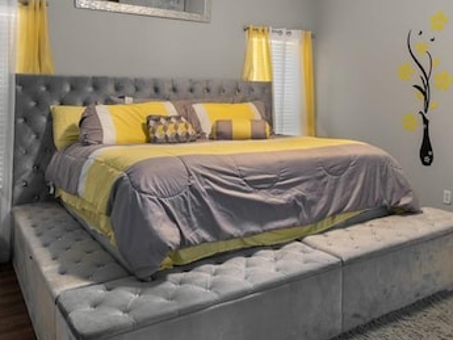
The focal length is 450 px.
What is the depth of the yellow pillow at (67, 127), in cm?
350.6
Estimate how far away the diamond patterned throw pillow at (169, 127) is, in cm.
347.9
